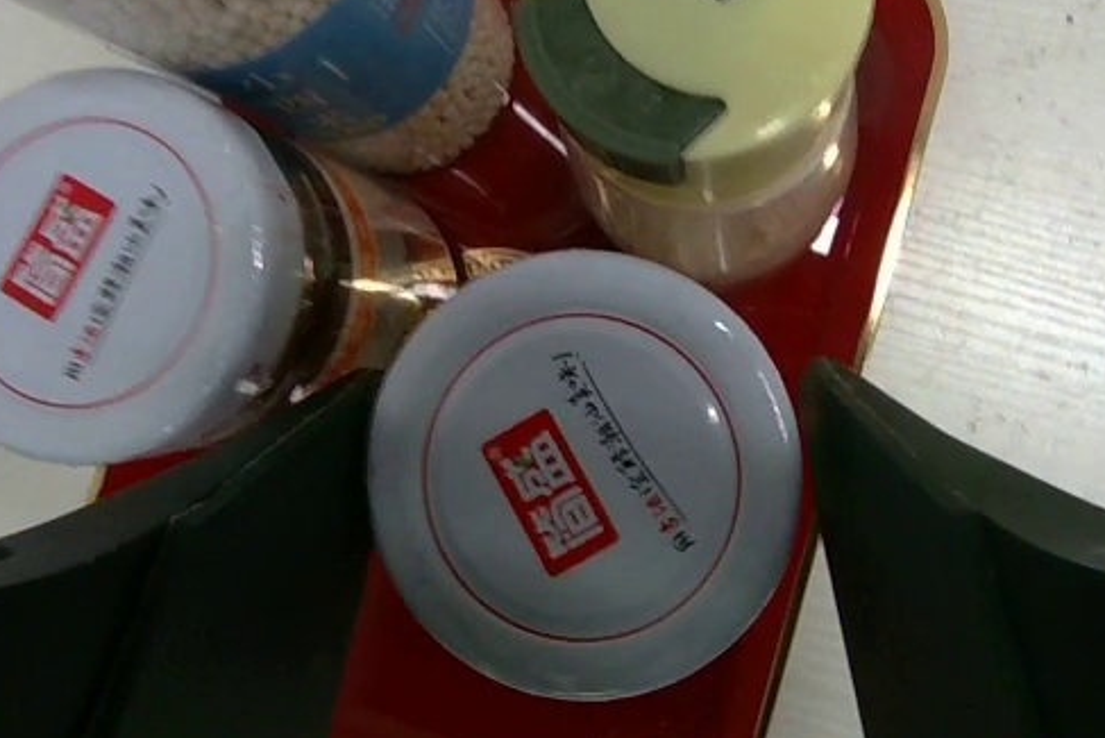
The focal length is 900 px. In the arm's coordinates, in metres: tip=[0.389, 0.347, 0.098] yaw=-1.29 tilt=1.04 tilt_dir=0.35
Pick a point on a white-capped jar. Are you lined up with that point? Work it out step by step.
White-capped jar: pixel (139, 273)
Going straight down, the gripper lands at: (595, 384)
Offset right in the picture ≈ -0.064 m
Offset up in the picture ≈ 0.017 m
Picture right, in the arm's axes = (cos(yaw), sin(yaw)) = (cos(-1.29), sin(-1.29)) = (0.277, -0.961)
Picture up, in the arm's axes = (-sin(yaw), cos(yaw)) = (0.961, 0.277)
Move = offset right × picture right + offset up × picture up = -0.064 × (0.277, -0.961) + 0.017 × (0.961, 0.277) = (-0.001, 0.066) m
Goal = tip + move = (0.389, 0.347) + (-0.001, 0.066) = (0.388, 0.413) m
Distance to move = √((-0.001)² + 0.066²) = 0.066 m
Lined up (within 0.02 m)? 0.066 ≥ 0.02, so no
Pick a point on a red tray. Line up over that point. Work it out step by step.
Red tray: pixel (427, 732)
Going straight down, the gripper lands at: (595, 384)
Offset right in the picture ≈ -0.055 m
Offset up in the picture ≈ -0.079 m
Picture right, in the arm's axes = (cos(yaw), sin(yaw)) = (cos(-1.29), sin(-1.29)) = (0.277, -0.961)
Picture up, in the arm's axes = (-sin(yaw), cos(yaw)) = (0.961, 0.277)
Move = offset right × picture right + offset up × picture up = -0.055 × (0.277, -0.961) + (-0.079) × (0.961, 0.277) = (-0.091, 0.031) m
Goal = tip + move = (0.389, 0.347) + (-0.091, 0.031) = (0.298, 0.378) m
Distance to move = √((-0.091)² + 0.031²) = 0.096 m
Lined up already (within 0.02 m)? 0.096 ≥ 0.02, so no
